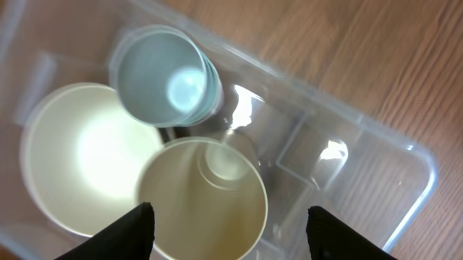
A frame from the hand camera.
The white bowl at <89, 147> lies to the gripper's left.
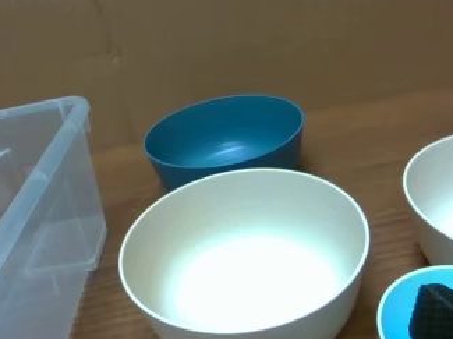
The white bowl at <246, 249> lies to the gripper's right.
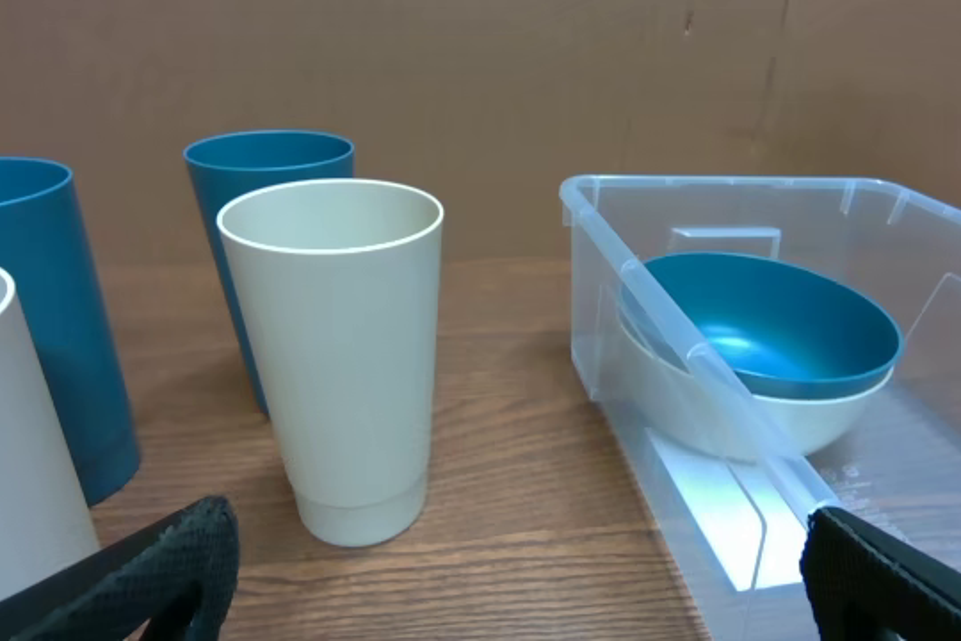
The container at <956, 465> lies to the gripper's right.
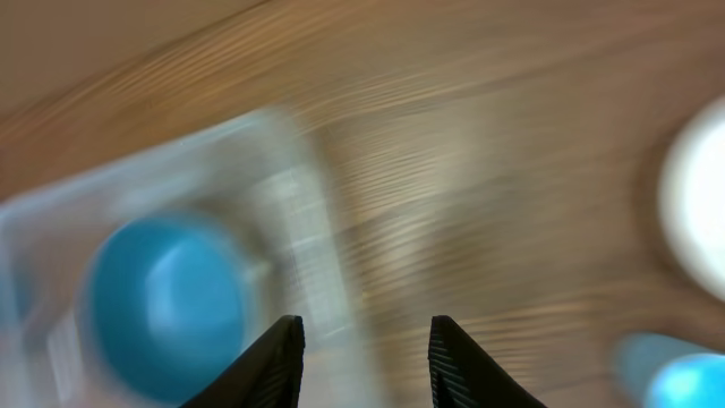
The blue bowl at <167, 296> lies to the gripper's left.
